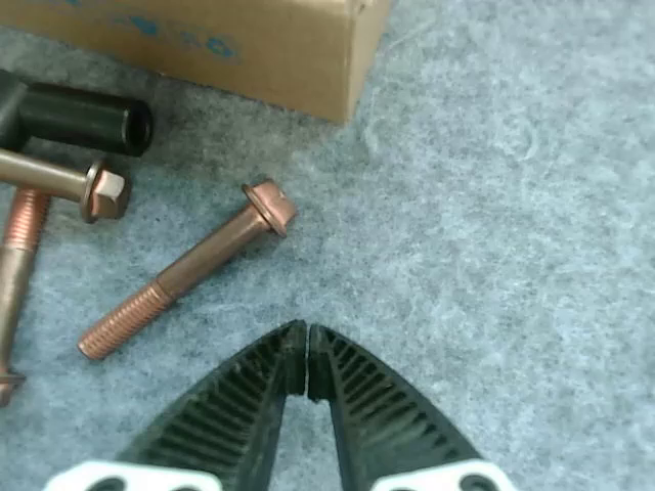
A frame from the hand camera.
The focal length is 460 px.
From the lens, the sleeve @ (88,119) is about 0.143 metres away.
The real-world distance between the lone bolt @ (188,267) and the sleeve @ (88,119) is approximately 0.056 metres.
In the comparison between the lone bolt @ (188,267) and the spot at (423,17), the closer to the camera is the lone bolt @ (188,267).
Taking depth into account, the spot at (119,172) and the spot at (423,17) are 0.119 metres apart.
The distance between the lens and the spot at (619,345) is 0.141 metres.
